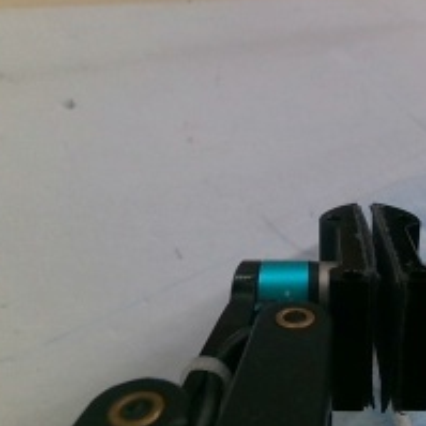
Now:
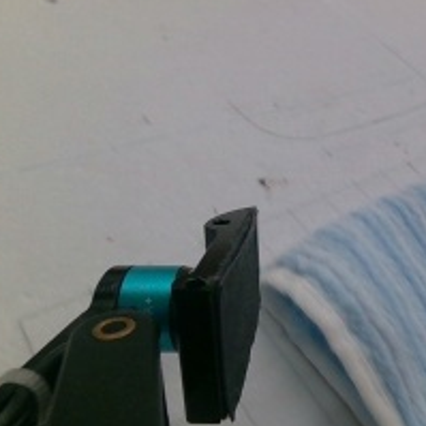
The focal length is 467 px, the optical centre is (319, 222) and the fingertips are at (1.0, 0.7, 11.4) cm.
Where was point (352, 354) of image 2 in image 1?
out of view
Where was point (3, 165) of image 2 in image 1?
[28, 339]
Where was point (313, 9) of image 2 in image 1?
[334, 77]
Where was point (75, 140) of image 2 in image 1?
[105, 292]
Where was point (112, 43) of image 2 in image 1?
[135, 154]
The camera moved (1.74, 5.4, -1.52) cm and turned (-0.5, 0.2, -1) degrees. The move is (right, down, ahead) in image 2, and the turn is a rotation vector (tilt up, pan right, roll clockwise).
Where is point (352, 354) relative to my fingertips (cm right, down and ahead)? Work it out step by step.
Same point in image 1: out of view, so can't triangulate
Depth ≈ 14.0 cm
Right of the camera = (x - centre x) * depth / focal length = (352 - 319) * 14.0 / 467 = 1.0 cm
Down from the camera = (y - centre y) * depth / focal length = (354 - 222) * 14.0 / 467 = 4.0 cm
From the fingertips = (right, down, depth) - fingertips = (1.0, 4.0, 14.0) - (1.0, 0.7, 11.4) = (0.0, 3.3, 2.6) cm
Between the fingers? no
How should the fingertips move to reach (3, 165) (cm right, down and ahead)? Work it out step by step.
Same point in image 1: (28, 339)
Lens distortion: small
With the camera's turn undone = (28, 339) rotated by (0.5, -0.2, 1) degrees = (24, 330)
Disparity in y = 330 - 165 = 165 px
Pixels from centre = 330 - 222 = 108 px
Depth = (focal length * move down - pixels from centre * move ahead) / disparity = (467 * 5.4 - 108 * (-1.52)) / 165 = (2521.8 - (-164.16)) / 165 = 2685.96 / 165 = 16.3 cm
Right of the camera = (x - centre x) * depth / focal length = (3 - 319) * 16.3 / 467 = -11.0 cm
Down from the camera = (y - centre y) * depth / focal length = (165 - 222) * 16.3 / 467 = -2.0 cm
From the fingertips = (right, down, depth) - fingertips = (-11.0, -2.0, 16.3) - (1.0, 0.7, 11.4) = (-12.0, -2.7, 4.9) cm
Between the fingers? no
